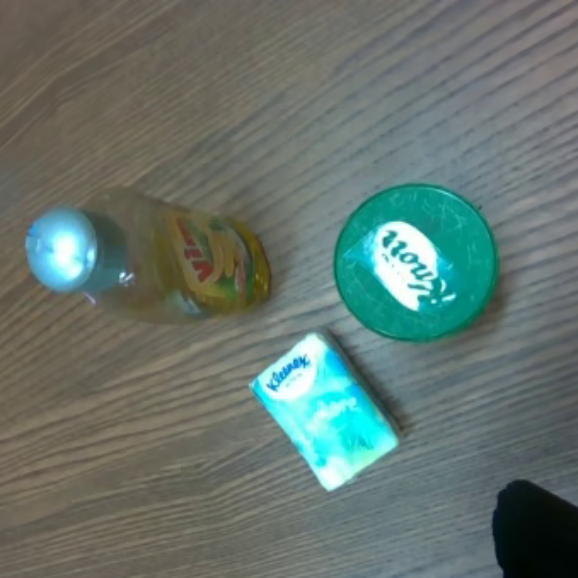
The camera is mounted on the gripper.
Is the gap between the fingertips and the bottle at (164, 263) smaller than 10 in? yes
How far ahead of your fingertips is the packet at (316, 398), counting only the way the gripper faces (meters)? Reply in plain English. Counting only the direction the gripper points, the packet at (316, 398) is ahead of the jaw tips by 0.179 m.
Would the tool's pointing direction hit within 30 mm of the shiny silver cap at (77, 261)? no
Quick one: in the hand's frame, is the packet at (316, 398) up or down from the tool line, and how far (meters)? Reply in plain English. The gripper's vertical error to the packet at (316, 398), expressed in its own frame, is 0.098 m down.
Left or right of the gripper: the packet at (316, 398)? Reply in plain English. With respect to the fingers, the packet at (316, 398) is located on the right.
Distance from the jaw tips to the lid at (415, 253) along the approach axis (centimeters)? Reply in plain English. Projected onto the approach axis, the distance from the fingertips to the lid at (415, 253) comes to 14.0 cm.
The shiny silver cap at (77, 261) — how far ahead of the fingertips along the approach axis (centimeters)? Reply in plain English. The approach-axis offset between the TCP and the shiny silver cap at (77, 261) is 11.3 cm.
